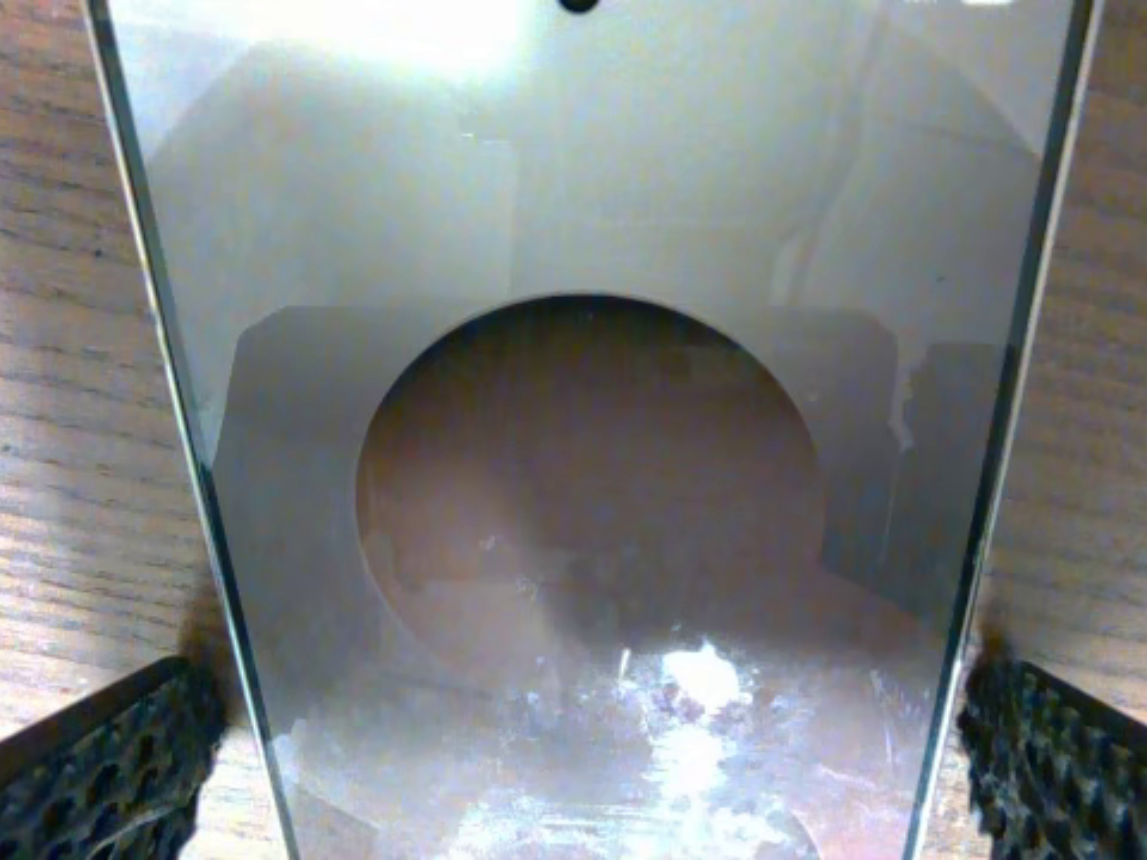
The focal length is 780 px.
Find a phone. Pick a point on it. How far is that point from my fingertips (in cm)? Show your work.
Where the fingertips would meet: at (590, 705), depth ≈ 9.5 cm
Phone: at (596, 254), depth ≈ 7.1 cm
Forward = object depth − fingertip depth = 7.1 − 9.5 = -2.4 cm
Right of the fingertips ≈ 0.1 cm
Down from the fingertips ≈ -5.0 cm
Total distance = √(forward² + right² + down²) = √((-2.4)² + 0.1² + (-5.0)²) = 5.5 cm
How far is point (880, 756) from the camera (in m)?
0.094
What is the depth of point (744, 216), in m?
0.069
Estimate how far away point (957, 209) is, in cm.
7.0
